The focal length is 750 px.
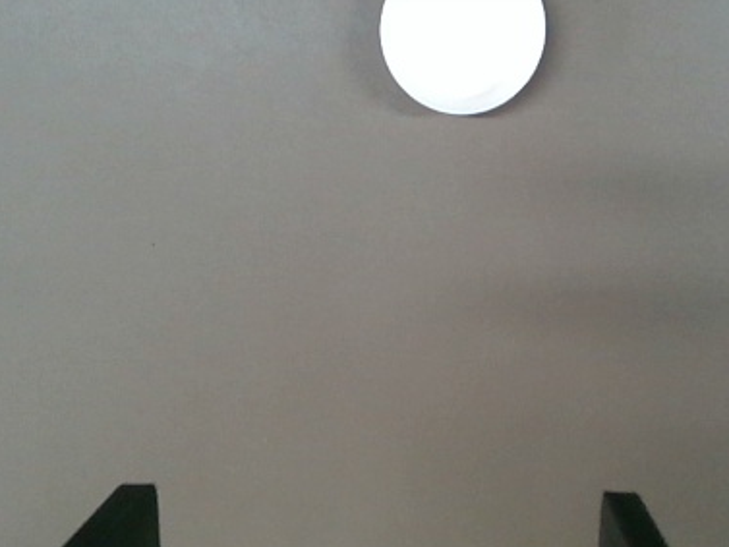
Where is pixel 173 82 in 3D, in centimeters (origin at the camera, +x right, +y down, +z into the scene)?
(-15.0, -15.1, 59.9)

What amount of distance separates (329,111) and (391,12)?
0.090 metres

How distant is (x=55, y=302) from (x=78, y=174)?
11.2 cm

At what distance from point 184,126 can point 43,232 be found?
15.1 cm

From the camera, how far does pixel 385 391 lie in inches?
25.43

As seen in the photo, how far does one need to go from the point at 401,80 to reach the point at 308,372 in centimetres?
25.6

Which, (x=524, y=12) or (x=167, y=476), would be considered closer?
(x=524, y=12)

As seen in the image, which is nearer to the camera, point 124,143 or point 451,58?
point 451,58

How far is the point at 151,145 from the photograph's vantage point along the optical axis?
2.010ft

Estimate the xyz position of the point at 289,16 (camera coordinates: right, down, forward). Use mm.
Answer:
(-57, -198, 578)

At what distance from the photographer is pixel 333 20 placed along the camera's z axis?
57.6 cm

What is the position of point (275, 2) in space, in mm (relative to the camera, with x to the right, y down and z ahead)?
(-68, -208, 576)

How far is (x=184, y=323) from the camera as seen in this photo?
64.8 cm

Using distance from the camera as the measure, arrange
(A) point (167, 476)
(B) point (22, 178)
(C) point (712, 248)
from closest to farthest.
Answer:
(C) point (712, 248) → (B) point (22, 178) → (A) point (167, 476)

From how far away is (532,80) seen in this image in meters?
0.572

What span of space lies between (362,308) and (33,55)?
1.075ft

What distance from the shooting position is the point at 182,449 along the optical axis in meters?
0.677

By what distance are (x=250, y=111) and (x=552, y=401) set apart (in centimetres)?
34.7

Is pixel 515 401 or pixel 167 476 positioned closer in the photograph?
pixel 515 401

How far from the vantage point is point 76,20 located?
59.4 cm

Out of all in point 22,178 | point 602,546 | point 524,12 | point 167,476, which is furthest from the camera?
point 167,476

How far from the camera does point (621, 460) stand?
2.103 feet

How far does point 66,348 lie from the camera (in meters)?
0.663
